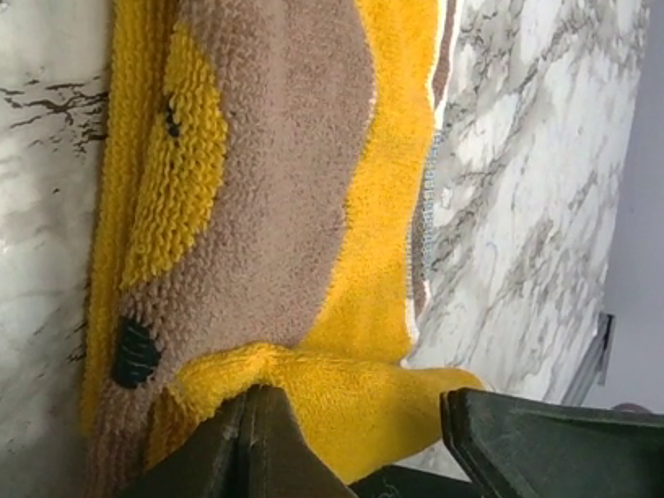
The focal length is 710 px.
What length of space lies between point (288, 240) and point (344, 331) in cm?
4.2

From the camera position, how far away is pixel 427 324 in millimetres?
274

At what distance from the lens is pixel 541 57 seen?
35.1 cm

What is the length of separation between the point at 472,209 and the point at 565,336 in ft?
1.092

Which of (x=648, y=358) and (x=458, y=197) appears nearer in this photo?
(x=458, y=197)

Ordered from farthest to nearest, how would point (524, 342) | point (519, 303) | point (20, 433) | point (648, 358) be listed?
point (648, 358)
point (524, 342)
point (519, 303)
point (20, 433)

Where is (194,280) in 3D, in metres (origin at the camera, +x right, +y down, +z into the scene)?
(-0.023, 0.005, 0.117)

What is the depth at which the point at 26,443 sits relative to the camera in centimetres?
10.9

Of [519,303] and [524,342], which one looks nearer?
[519,303]

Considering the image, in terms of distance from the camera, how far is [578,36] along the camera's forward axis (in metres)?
0.415

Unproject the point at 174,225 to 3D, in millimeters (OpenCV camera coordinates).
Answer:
(-25, -4, 113)

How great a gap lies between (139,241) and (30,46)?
33mm

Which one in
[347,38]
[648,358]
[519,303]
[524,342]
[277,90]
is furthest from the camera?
[648,358]

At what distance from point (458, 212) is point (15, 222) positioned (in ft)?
0.678

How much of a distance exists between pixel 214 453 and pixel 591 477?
10.6cm

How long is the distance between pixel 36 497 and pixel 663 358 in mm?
805

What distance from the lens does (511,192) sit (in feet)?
1.150

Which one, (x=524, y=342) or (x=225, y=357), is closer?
(x=225, y=357)

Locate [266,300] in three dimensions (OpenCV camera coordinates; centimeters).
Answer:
(-1.3, 1.0, 13.9)

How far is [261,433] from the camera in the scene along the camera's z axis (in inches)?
4.32

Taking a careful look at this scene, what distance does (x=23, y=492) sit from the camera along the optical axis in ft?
0.360

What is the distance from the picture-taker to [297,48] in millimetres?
135

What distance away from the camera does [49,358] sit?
4.36 inches
